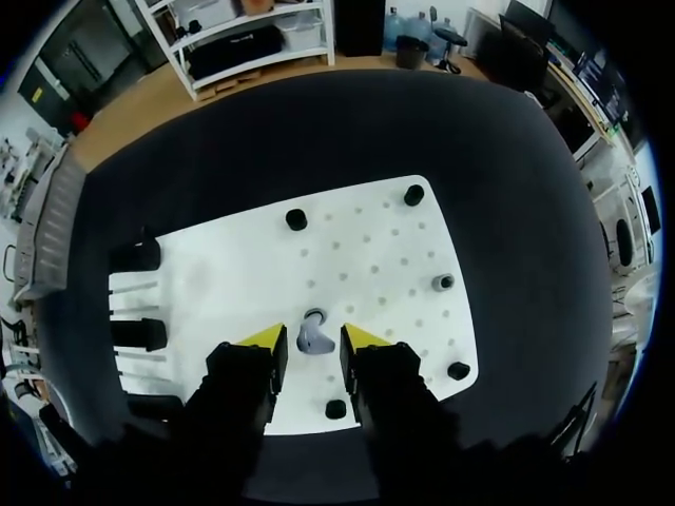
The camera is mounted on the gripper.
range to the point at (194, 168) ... 175 millimetres
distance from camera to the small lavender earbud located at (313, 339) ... 94 millimetres
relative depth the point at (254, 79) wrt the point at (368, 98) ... 1117 millimetres
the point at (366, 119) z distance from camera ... 175 millimetres
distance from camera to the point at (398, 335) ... 121 millimetres
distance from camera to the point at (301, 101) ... 188 millimetres
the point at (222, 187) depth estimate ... 165 millimetres
